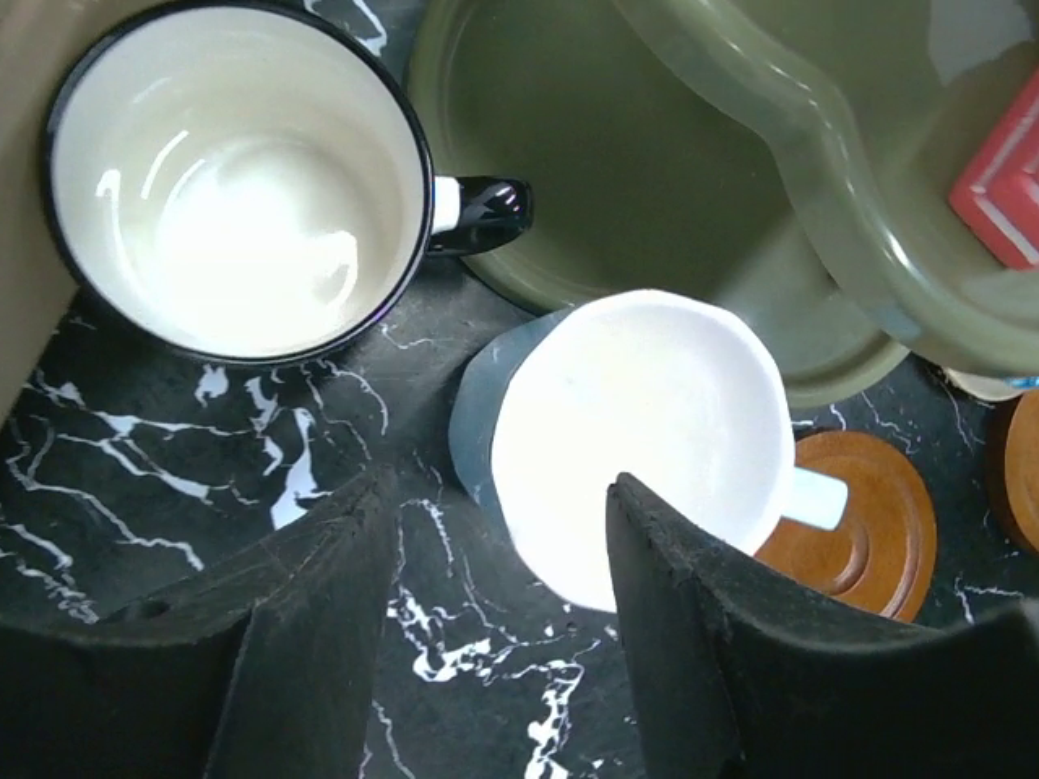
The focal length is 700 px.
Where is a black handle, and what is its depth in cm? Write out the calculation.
Location: (495, 198)
Edges: (479, 177), (479, 252)
Size in the image = 252 - 177 = 75 px
Real size: about 2.0 cm
Distance = focal length * real size / size in the image = 700 * 2.0 / 75 = 18.7 cm
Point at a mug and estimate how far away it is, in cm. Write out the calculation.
Location: (252, 206)
Edges: (145, 330), (375, 58)
Size in the image = sqrt((375 - 145)^2 + (330 - 58)^2) = 356 px
Real size: about 8.4 cm
Distance = focal length * real size / size in the image = 700 * 8.4 / 356 = 16.5 cm
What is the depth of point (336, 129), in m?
0.18
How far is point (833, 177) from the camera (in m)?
0.15
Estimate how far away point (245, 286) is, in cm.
17.3
